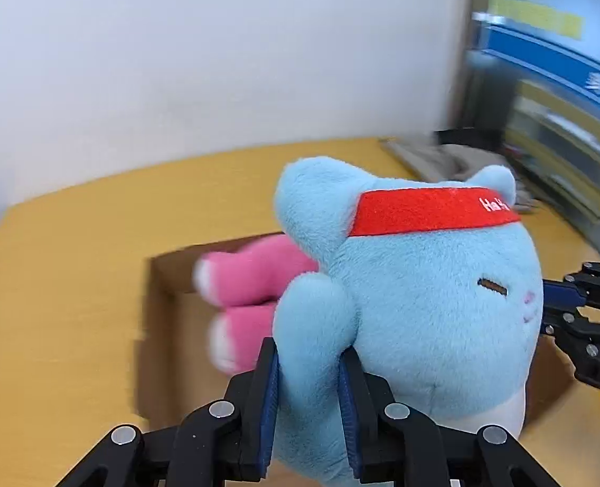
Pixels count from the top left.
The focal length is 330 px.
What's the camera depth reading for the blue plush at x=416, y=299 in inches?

4.0 in

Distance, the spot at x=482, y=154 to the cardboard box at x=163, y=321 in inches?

33.0 in

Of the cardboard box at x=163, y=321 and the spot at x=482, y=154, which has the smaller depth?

The cardboard box at x=163, y=321

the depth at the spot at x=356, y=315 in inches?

4.4 in

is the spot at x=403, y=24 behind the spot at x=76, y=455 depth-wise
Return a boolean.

True

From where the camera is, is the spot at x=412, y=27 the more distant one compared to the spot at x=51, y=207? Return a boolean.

True

